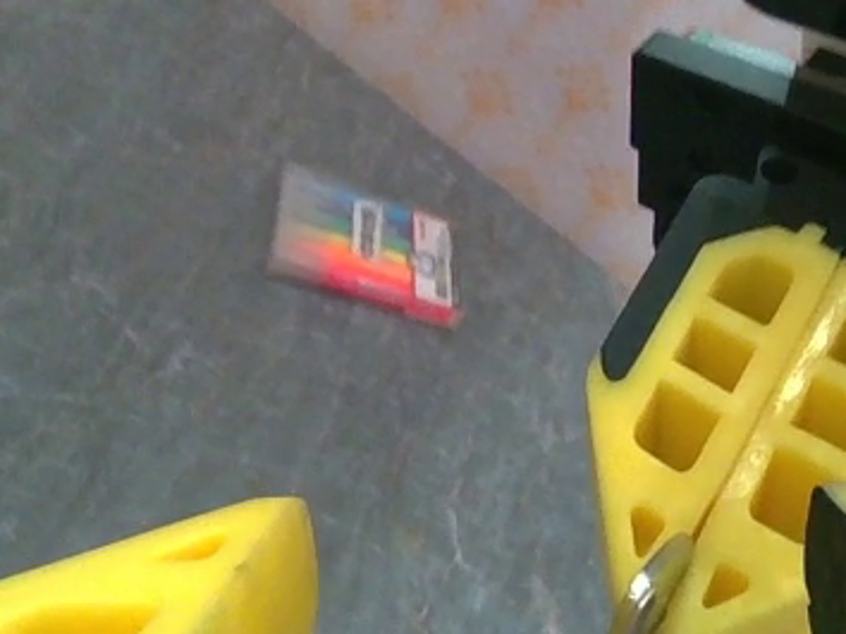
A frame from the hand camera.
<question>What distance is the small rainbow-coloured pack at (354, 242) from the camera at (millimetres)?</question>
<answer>639 mm.</answer>
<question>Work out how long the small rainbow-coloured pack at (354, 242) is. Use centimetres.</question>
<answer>12 cm.</answer>
